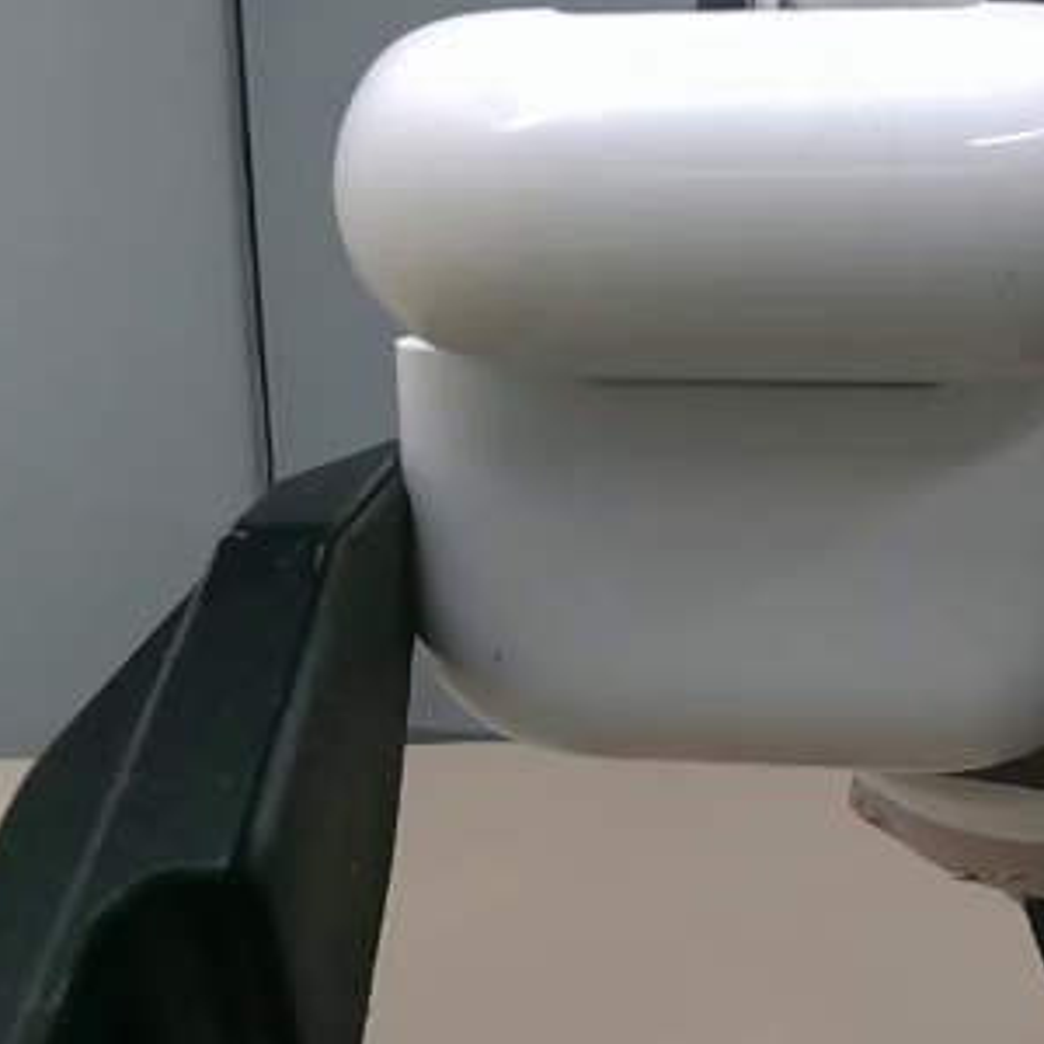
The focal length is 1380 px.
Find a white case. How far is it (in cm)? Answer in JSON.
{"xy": [774, 447], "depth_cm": 8.6}
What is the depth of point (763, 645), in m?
0.089
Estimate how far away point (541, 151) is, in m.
0.073
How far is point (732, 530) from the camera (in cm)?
8.8
